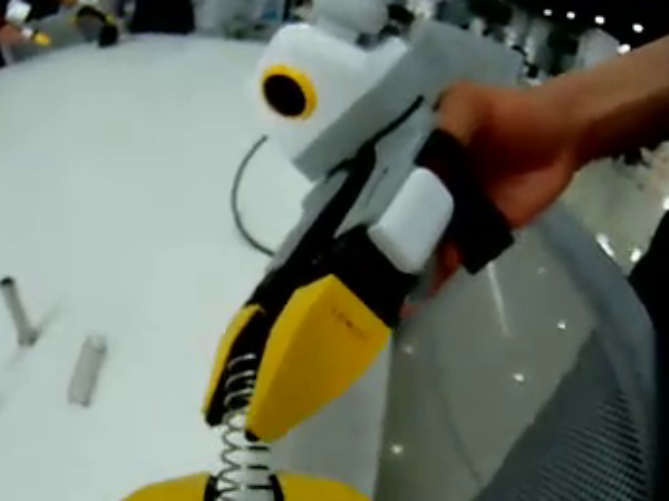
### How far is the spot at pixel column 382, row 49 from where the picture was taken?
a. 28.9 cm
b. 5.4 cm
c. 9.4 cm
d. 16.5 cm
d

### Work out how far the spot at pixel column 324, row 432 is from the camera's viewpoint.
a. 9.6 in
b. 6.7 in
a

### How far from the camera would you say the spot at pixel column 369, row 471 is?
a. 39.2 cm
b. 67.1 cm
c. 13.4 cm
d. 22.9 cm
d

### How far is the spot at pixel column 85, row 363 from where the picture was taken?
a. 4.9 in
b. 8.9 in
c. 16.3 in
b

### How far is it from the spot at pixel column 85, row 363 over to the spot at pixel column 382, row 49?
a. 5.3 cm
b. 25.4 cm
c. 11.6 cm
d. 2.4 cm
b

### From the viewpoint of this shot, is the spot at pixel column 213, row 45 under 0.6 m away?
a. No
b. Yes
a

